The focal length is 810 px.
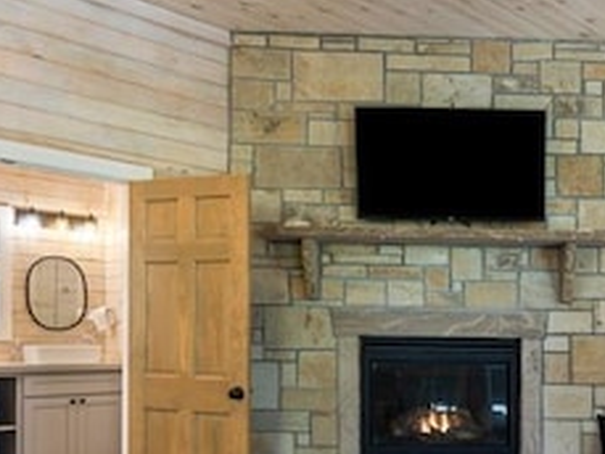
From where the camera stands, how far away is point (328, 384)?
473 centimetres

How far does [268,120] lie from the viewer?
16.5 feet

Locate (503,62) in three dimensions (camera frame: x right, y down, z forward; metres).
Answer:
(1.20, -0.96, 4.82)

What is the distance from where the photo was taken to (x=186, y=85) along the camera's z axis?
4.98m

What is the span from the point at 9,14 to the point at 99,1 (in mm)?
475

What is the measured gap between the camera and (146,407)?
15.1ft

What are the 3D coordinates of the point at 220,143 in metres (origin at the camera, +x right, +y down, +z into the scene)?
(-0.45, -0.46, 5.04)

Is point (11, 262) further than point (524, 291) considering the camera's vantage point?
Yes

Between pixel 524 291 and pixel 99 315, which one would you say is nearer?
pixel 524 291

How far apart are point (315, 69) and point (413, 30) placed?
0.62m

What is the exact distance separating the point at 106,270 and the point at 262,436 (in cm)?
339

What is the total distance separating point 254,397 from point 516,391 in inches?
61.0

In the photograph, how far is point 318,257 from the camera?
475 cm

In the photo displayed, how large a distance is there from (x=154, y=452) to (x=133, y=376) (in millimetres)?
446

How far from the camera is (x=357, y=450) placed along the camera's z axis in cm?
466

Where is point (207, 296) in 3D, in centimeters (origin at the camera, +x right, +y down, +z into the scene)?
(-48, 39, 446)

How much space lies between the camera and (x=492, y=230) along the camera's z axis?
4498 mm

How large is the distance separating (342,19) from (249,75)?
66cm

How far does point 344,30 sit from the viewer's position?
4.93 metres

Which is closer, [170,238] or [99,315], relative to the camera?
[170,238]

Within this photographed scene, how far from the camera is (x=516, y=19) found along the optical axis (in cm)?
455
